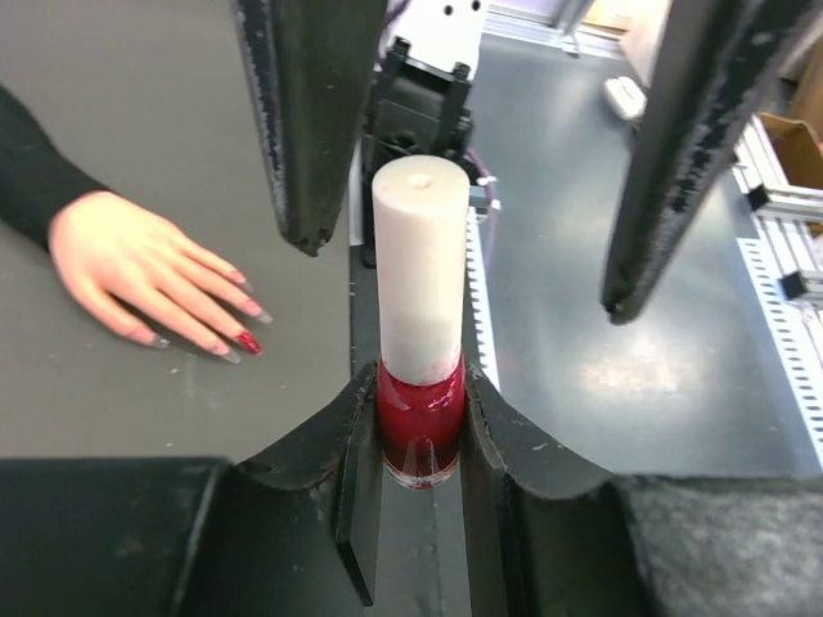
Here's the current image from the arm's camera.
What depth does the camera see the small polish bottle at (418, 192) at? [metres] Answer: about 0.073m
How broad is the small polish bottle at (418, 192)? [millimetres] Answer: about 15mm
